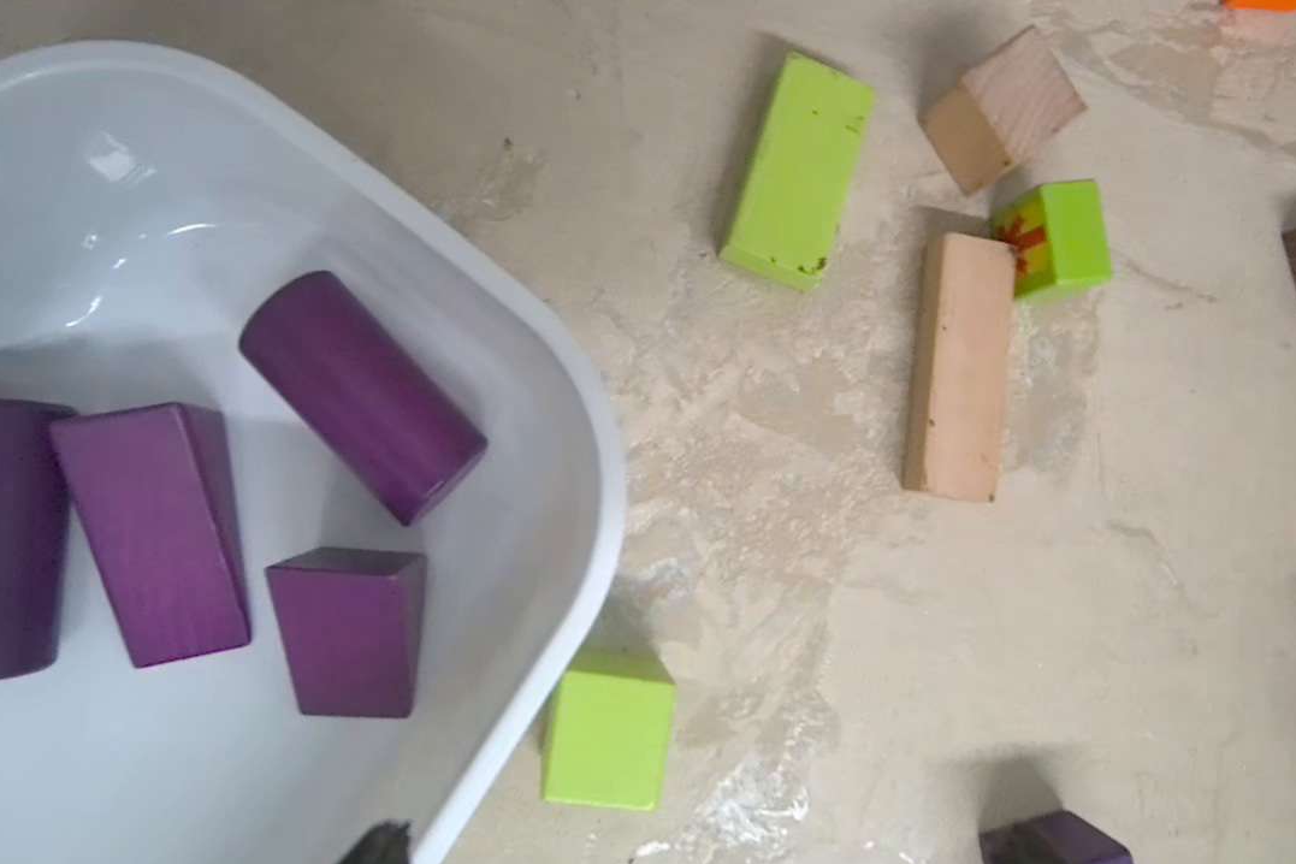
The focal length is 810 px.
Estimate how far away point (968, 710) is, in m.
0.248
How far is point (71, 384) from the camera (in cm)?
21.2
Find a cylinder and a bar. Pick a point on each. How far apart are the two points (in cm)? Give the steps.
Cylinder: at (360, 394), depth ≈ 19.4 cm
Bar: at (152, 534), depth ≈ 19.6 cm
Gap across the image ≈ 6.0 cm
Depth gap = 19.6 − 19.4 = 0.2 cm
Distance = √(gap across the image² + depth gap²) = √(6.0² + 0.2²) = 6.0 cm
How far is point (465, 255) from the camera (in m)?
0.167
